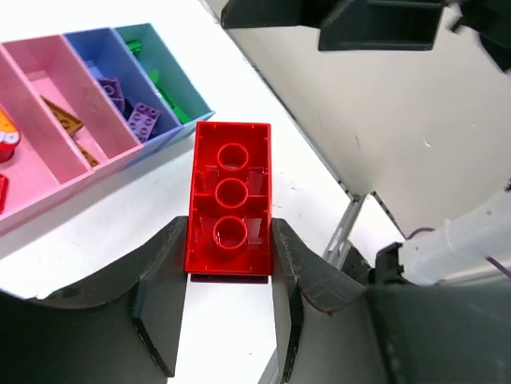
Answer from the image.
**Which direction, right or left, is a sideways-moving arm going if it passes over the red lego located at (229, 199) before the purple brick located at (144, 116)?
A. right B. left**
B.

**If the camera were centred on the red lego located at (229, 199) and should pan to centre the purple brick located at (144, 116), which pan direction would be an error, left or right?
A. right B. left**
A.

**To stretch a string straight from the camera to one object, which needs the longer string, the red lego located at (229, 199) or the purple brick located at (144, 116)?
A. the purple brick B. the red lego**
A.

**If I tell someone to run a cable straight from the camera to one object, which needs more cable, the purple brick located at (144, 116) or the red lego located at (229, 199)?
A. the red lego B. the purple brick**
B.

